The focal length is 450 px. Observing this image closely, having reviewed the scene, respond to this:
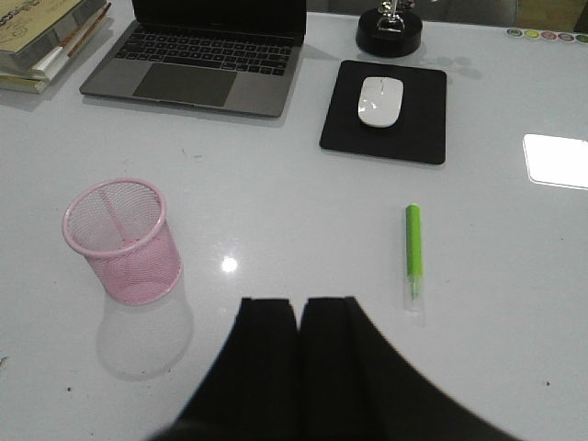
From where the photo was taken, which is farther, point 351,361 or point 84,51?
point 84,51

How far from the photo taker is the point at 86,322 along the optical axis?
0.450m

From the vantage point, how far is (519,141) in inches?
23.77

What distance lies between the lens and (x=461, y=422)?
7.0cm

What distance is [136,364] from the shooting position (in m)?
0.424

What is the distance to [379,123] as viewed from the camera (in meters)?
0.605

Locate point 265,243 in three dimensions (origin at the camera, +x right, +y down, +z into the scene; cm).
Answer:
(-2.8, 3.7, 50.7)

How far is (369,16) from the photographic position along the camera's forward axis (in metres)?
0.750

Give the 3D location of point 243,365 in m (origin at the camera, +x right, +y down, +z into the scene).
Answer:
(-0.009, 0.030, 0.088)

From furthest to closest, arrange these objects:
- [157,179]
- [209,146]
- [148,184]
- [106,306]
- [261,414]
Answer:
[209,146] > [157,179] > [106,306] > [148,184] > [261,414]

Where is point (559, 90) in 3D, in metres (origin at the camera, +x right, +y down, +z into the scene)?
(0.395, -0.176, 0.671)

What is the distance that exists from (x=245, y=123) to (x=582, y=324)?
18.04 inches

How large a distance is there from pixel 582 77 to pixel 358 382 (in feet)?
2.554

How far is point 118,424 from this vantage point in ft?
1.286

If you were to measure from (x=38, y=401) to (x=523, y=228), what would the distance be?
1.707 feet

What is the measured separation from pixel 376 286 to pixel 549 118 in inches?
14.80

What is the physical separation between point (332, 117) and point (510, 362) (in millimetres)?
375

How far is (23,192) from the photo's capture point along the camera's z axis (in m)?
0.557

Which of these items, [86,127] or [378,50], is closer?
[86,127]

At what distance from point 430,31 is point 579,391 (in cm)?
59.7

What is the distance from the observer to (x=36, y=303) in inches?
18.23

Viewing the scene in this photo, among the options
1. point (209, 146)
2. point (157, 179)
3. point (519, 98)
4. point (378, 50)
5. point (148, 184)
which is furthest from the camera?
point (378, 50)

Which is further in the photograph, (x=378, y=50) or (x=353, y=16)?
(x=353, y=16)
